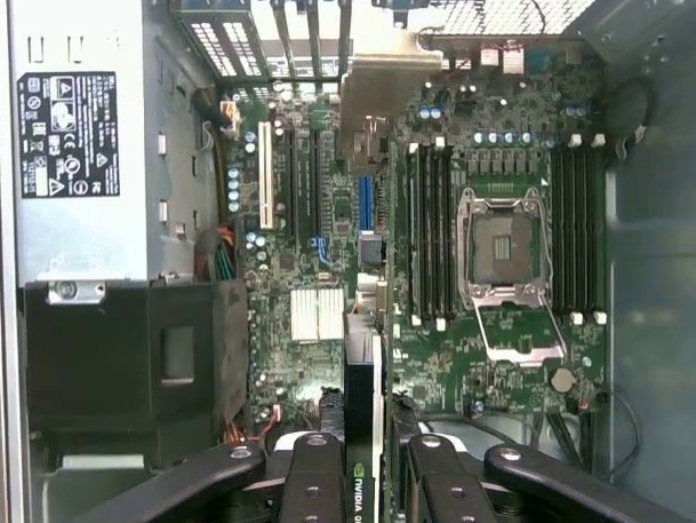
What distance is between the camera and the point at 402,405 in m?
0.14

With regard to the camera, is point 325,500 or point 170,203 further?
point 170,203

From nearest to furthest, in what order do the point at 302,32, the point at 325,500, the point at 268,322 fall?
the point at 325,500 → the point at 302,32 → the point at 268,322

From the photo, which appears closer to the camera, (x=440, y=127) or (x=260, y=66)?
(x=260, y=66)

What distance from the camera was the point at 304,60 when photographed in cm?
34.1

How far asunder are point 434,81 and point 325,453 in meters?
0.34

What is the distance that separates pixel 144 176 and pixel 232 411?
169mm

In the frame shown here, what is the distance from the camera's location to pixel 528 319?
1.262 ft

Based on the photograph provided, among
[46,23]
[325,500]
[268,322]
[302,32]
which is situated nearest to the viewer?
[325,500]

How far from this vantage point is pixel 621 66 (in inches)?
13.59

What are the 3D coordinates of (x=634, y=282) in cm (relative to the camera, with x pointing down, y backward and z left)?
(1.6, -35.3, -22.6)

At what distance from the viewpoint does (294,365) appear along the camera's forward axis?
0.38 m

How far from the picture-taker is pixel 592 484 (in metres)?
0.09

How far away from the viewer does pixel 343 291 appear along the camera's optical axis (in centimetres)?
37.8

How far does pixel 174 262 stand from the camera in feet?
0.89

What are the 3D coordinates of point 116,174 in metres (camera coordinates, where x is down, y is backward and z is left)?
(-0.045, -0.230, 0.119)

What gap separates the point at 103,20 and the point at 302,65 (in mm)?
155

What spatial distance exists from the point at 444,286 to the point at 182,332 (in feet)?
0.72

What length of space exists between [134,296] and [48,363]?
57 mm

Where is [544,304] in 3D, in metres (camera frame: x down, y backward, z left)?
(0.036, -0.369, -0.161)

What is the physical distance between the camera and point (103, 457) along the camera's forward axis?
237 millimetres

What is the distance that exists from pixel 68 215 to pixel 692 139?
0.38m

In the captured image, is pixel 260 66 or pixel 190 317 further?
pixel 260 66
